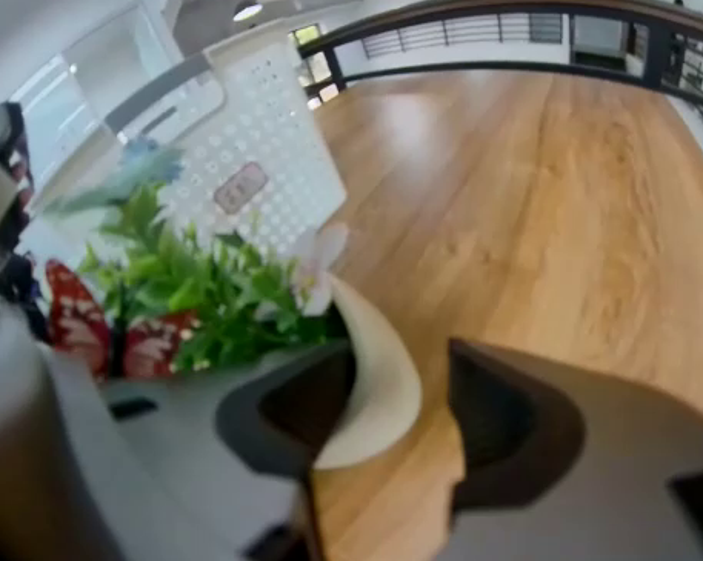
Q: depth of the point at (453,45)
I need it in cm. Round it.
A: 360 cm
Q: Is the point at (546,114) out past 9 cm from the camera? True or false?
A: True
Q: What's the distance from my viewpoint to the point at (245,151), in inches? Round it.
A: 7 in
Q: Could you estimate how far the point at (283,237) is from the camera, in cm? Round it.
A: 26 cm
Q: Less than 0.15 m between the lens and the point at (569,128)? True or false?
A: False
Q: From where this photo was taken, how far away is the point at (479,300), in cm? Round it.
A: 17 cm
